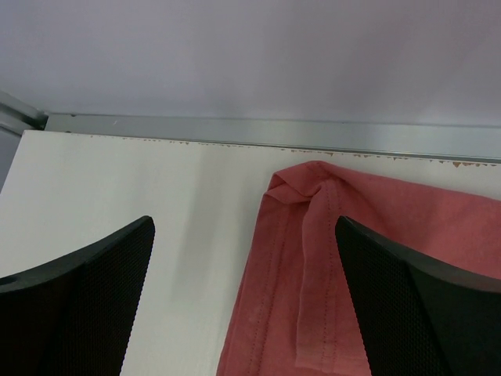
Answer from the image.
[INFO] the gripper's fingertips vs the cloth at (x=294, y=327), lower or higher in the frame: higher
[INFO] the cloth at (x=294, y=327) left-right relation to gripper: right
